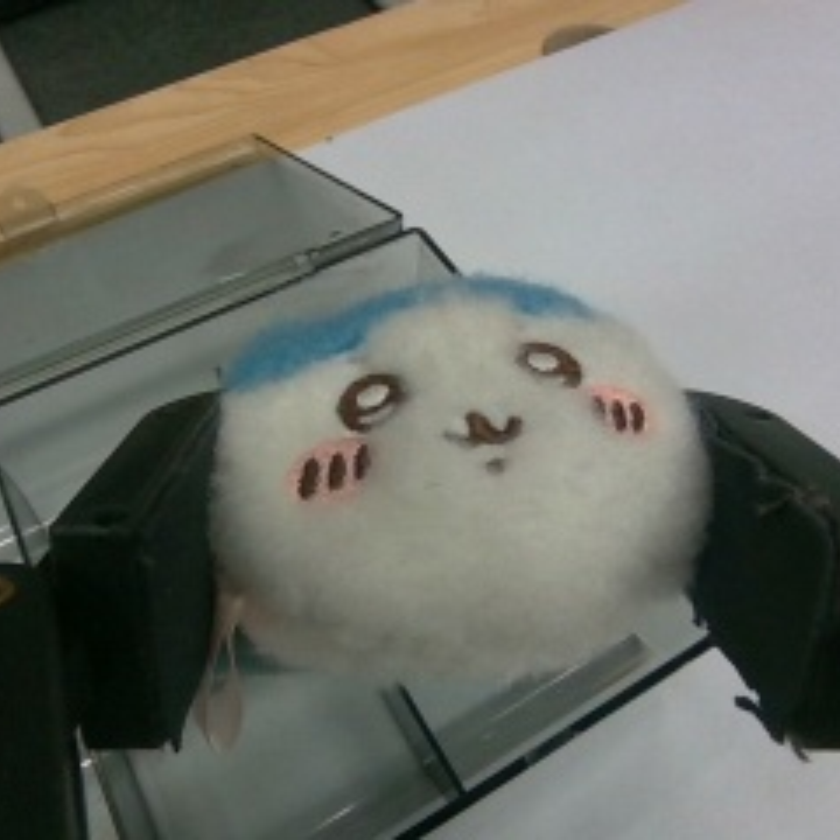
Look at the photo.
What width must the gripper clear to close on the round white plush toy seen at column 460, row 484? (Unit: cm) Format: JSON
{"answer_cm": 5.2}
